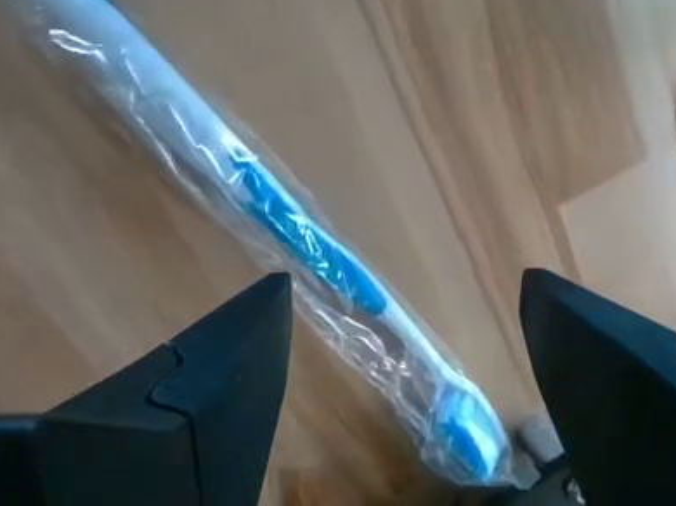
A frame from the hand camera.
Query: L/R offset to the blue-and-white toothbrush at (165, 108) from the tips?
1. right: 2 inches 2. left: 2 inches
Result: 2.
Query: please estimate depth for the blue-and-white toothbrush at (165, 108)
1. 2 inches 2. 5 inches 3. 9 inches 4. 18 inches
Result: 2.
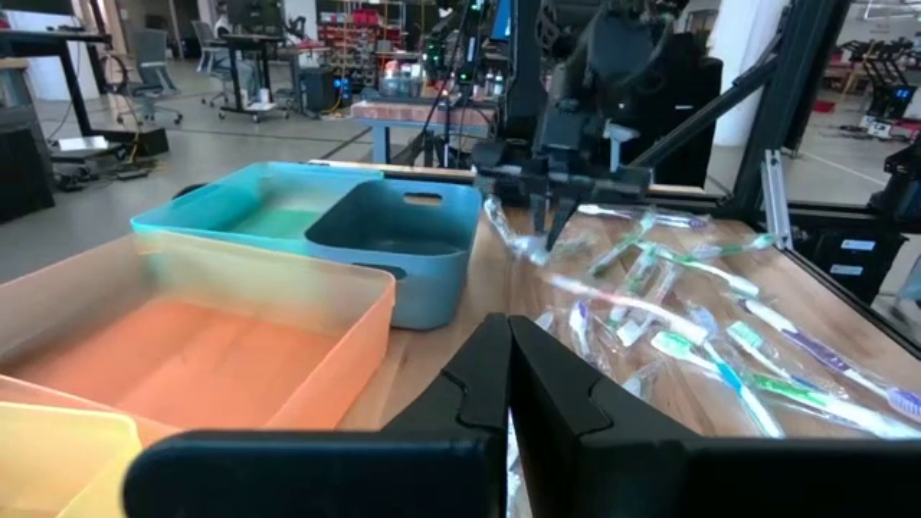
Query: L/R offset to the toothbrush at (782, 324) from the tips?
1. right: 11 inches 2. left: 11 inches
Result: 1.
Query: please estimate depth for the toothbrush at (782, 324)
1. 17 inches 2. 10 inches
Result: 1.
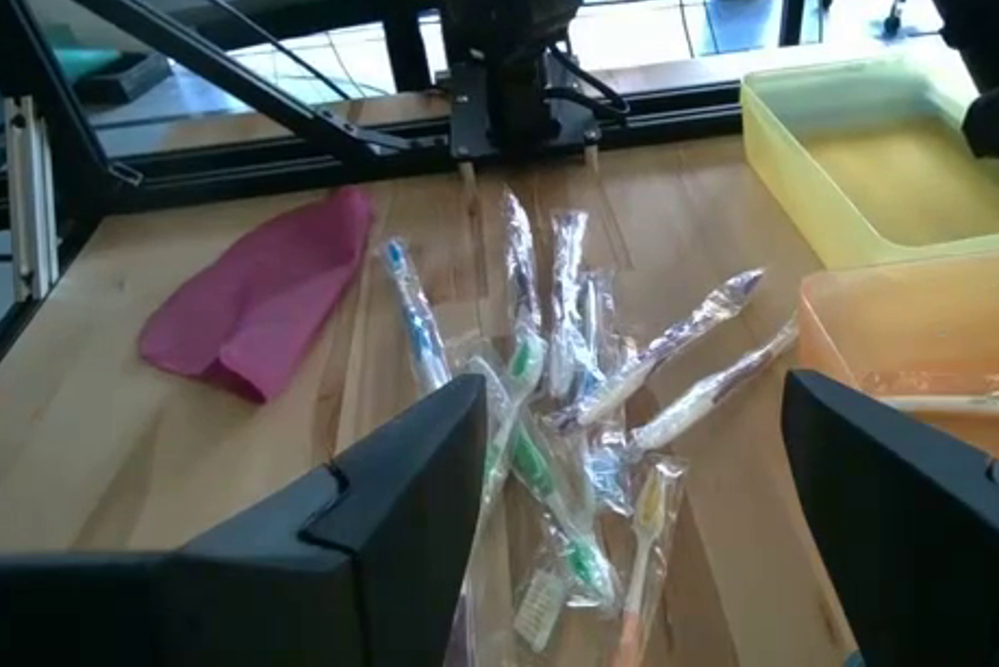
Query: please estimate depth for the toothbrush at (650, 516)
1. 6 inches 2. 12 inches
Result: 2.
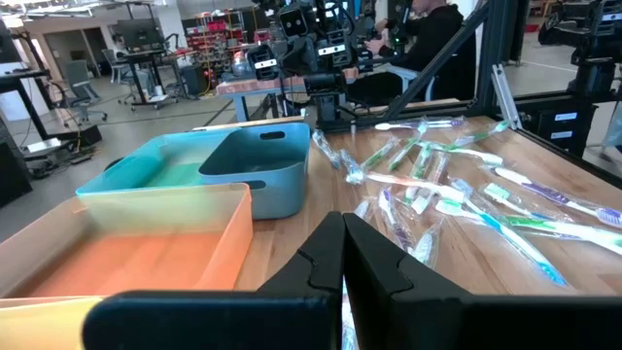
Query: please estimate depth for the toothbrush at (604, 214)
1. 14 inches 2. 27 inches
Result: 1.
